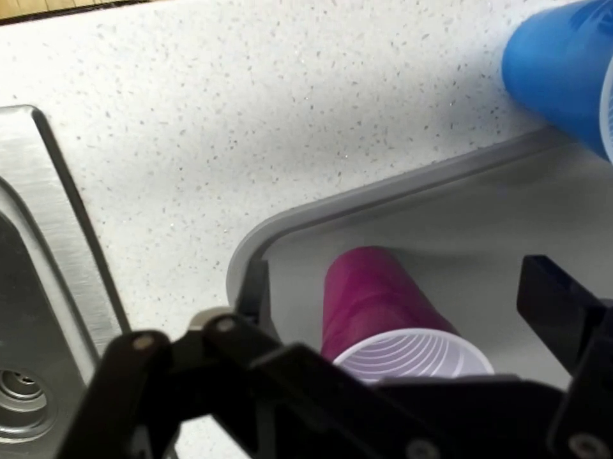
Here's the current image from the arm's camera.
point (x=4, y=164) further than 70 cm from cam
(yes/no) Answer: No.
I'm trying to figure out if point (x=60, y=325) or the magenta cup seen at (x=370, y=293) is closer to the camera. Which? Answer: The closer one is the magenta cup seen at (x=370, y=293).
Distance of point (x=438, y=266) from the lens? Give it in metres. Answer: Maybe 0.335 m.
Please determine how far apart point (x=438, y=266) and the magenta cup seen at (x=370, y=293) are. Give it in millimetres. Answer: Looks like 97 mm.
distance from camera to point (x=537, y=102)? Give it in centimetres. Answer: 25.2 cm.
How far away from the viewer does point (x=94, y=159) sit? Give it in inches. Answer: 11.5 in or so.
